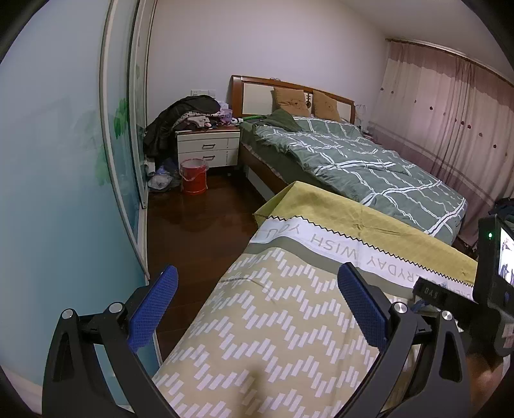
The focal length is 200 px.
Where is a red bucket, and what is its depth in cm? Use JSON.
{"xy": [193, 170], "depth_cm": 155.9}
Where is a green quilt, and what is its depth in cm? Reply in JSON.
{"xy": [370, 174], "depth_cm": 101.2}
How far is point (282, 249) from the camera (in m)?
0.23
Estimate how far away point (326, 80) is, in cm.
214.2
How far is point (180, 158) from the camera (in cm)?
164.5
